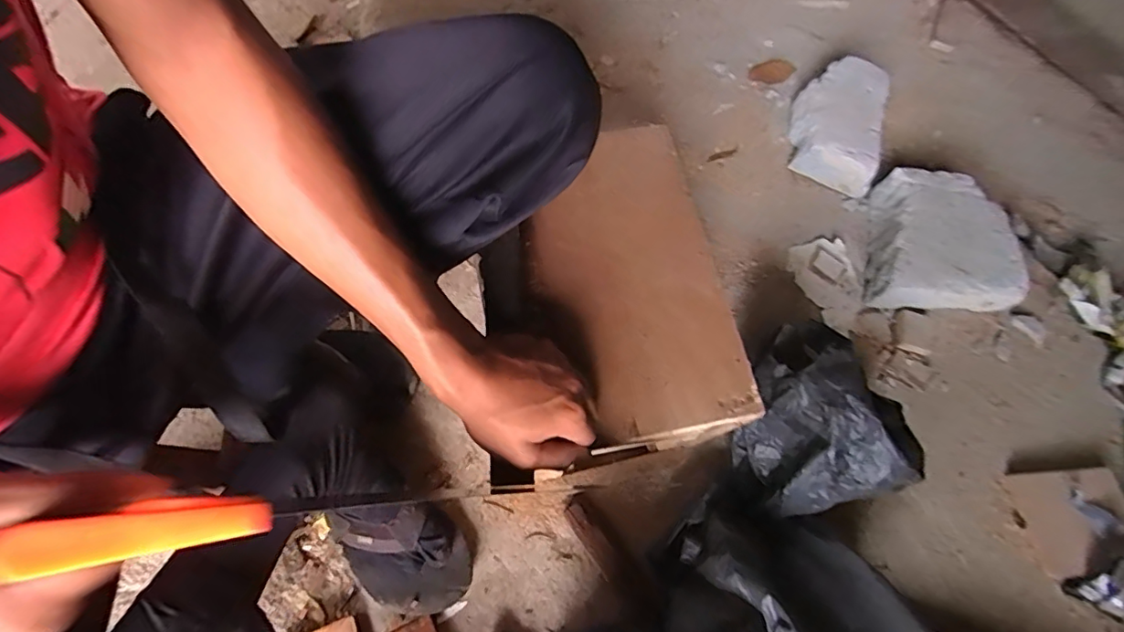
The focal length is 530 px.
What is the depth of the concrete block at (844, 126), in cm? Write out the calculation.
Opposite edges: (847, 55), (847, 197)
Real span ≈ 21.9 cm
Span in the image = 197 - 55 = 142 px
Distance from the camera = focal length * real span / span in the image = 530 * 21.9 / 142 = 81.7 cm
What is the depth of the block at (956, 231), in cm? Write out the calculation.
Opposite edges: (863, 270), (1028, 271)
Real span ≈ 23.1 cm
Span in the image = sqrt((1028 - 863)^2 + (271 - 270)^2) = 165 px
Distance from the camera = focal length * real span / span in the image = 530 * 23.1 / 165 = 74.2 cm
